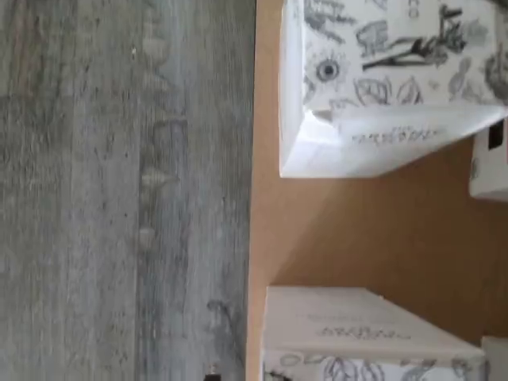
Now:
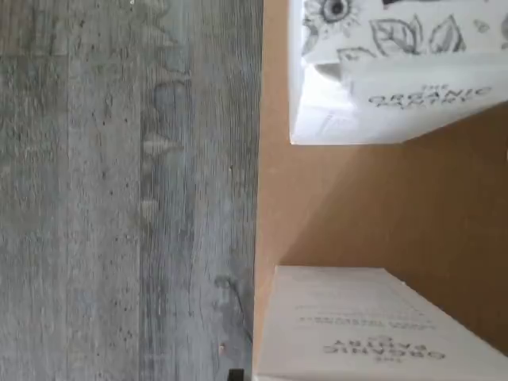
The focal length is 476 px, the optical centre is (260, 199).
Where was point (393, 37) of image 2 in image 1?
[370, 92]
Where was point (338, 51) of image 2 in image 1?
[330, 101]
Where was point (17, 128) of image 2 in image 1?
[23, 162]
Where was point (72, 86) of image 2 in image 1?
[77, 124]
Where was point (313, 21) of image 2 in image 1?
[311, 80]
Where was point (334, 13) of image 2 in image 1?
[327, 74]
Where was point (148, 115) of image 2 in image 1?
[147, 151]
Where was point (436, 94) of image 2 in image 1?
[403, 133]
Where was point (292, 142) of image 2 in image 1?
[281, 175]
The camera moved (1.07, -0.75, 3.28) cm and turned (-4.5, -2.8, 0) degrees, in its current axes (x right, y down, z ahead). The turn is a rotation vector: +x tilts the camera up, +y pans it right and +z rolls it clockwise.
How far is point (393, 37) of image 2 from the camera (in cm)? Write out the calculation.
In image 1: (370, 92)
Lens distortion: small
Without the rotation = (370, 92) rotated by (4.5, 2.8, 0) degrees = (397, 50)
Shift in y = 50 − 37 = 13 px
Pixels from centre = 50 − 199 = -149 px
Depth = (focal length × move down − pixels from centre × move ahead) / shift = (476 × (-0.75) − (-149) × 3.28) / 13 = (-357 − (-488.72)) / 13 = 131.72 / 13 = 10.1 cm
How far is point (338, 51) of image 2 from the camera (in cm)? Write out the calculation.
In image 1: (330, 101)
Lens distortion: small
Without the rotation = (330, 101) rotated by (4.5, 2.8, 0) degrees = (356, 60)
Shift in x = 356 − 338 = 18 px
Pixels from centre = 356 − 260 = 96 px
Depth = (focal length × move right − pixels from centre × move ahead) / shift = (476 × 1.07 − 96 × 3.28) / 18 = (509.32 − 314.88) / 18 = 194.44 / 18 = 10.8 cm
